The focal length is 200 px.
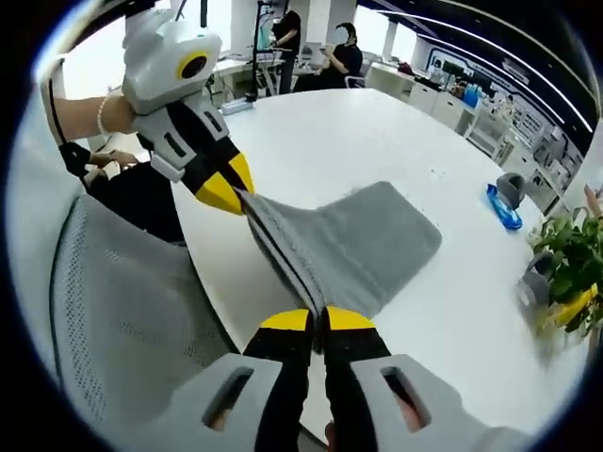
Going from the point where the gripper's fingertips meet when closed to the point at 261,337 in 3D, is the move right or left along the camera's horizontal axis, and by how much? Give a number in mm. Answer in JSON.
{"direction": "left", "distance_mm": 33}

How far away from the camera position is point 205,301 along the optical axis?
0.765 feet

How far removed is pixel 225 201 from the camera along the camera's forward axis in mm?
157

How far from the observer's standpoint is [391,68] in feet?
9.043

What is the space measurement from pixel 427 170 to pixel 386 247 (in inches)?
12.58

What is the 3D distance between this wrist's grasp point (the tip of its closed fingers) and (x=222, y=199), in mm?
116

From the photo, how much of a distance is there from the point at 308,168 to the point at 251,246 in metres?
0.215

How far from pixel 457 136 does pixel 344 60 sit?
5.239 ft

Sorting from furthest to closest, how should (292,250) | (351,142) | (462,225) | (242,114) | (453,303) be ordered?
(242,114)
(351,142)
(462,225)
(453,303)
(292,250)

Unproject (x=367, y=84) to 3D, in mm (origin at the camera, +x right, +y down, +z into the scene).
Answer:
(882, -2142, 2500)

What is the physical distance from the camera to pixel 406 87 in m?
2.662

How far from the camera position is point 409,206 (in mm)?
355

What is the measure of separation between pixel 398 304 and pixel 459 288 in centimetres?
13.5

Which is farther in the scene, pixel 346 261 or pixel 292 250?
pixel 346 261

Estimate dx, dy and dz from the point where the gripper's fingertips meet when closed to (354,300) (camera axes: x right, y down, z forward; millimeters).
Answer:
(44, 48, 111)

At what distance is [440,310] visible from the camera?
0.241 metres

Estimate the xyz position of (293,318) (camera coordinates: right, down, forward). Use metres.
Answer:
(-0.009, 0.050, 0.092)

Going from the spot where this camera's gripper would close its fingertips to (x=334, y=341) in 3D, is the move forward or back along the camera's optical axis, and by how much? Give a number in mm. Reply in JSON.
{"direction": "back", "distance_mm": 55}

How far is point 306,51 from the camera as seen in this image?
2813 mm

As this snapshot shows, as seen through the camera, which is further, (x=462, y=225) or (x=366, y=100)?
(x=366, y=100)

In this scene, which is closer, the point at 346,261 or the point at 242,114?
the point at 346,261

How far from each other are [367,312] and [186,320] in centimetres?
23.5

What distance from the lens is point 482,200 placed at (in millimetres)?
430

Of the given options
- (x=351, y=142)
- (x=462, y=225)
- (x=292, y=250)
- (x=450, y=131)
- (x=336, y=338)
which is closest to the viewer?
(x=336, y=338)

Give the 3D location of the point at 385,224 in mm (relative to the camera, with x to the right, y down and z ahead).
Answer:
(126, 7, 322)

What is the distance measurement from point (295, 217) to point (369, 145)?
338mm

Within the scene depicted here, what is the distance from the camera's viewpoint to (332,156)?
1.488 feet
